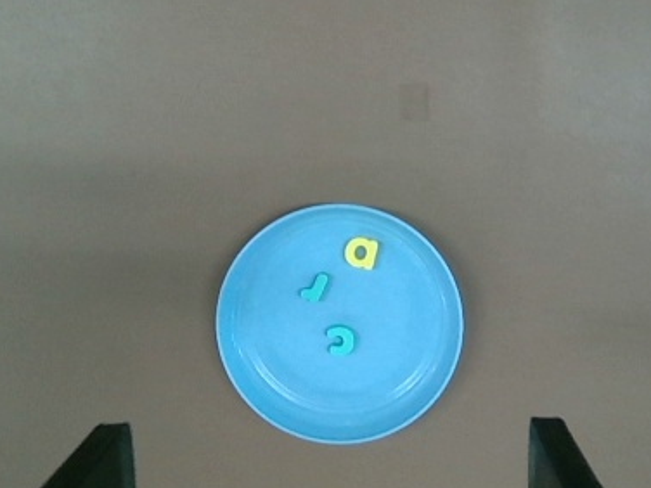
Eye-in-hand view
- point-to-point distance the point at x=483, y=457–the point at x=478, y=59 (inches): 13
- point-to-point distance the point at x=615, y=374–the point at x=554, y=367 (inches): 2
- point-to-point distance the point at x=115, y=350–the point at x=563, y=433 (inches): 20
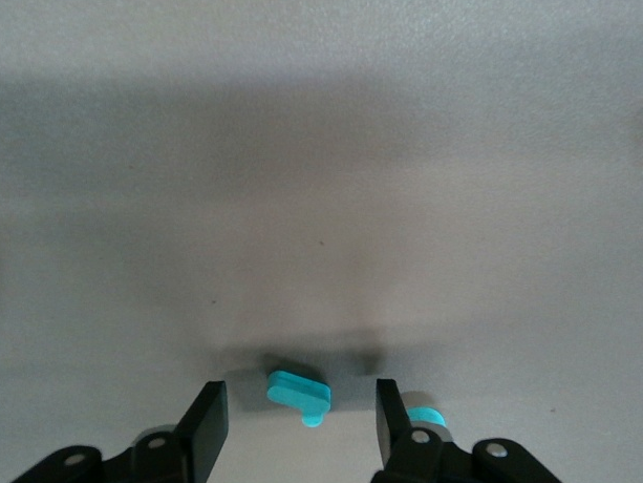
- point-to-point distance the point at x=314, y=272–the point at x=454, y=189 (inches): 2
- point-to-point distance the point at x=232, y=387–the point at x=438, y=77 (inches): 5
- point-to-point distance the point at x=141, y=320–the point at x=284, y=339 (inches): 2
